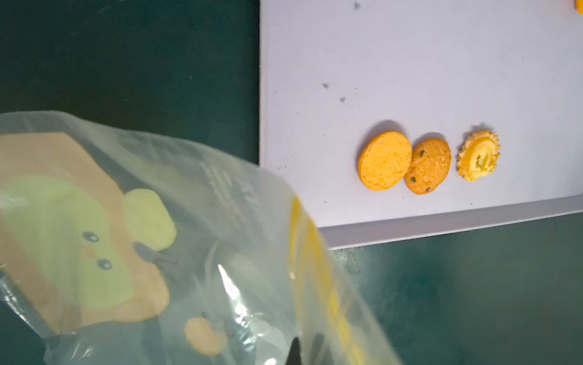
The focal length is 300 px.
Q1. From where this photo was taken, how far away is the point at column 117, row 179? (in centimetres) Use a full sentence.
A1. The distance from the camera to the point at column 117, row 179 is 17.4 cm.

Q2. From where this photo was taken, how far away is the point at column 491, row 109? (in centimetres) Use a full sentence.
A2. The distance from the camera to the point at column 491, row 109 is 23.0 cm.

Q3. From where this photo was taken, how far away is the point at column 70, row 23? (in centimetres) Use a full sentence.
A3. The distance from the camera to the point at column 70, row 23 is 14.7 cm.

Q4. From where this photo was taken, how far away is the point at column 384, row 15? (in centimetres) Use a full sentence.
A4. The distance from the camera to the point at column 384, row 15 is 18.3 cm.

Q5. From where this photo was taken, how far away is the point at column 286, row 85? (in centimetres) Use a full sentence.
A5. The distance from the camera to the point at column 286, row 85 is 18.1 cm.

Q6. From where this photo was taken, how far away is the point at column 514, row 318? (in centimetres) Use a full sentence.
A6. The distance from the camera to the point at column 514, row 318 is 35.3 cm.

